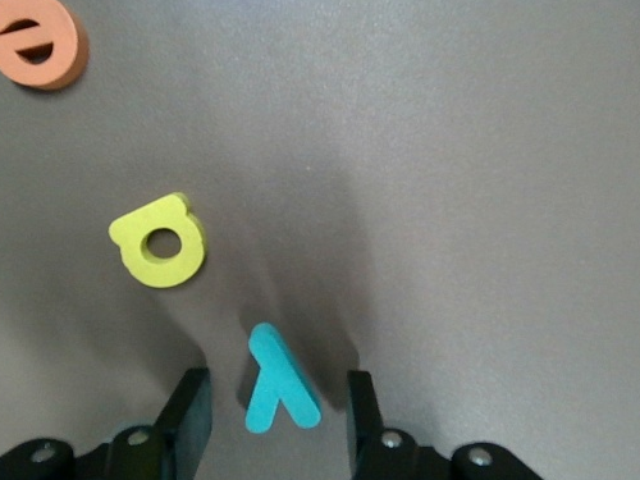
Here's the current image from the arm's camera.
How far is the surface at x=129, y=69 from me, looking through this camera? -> About 0.142 m.
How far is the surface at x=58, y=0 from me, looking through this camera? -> About 0.138 m.
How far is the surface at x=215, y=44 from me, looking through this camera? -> About 0.142 m.
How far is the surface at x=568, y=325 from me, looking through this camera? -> About 0.163 m.
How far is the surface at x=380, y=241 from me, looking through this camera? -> About 0.155 m.
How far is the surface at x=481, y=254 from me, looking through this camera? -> About 0.158 m.
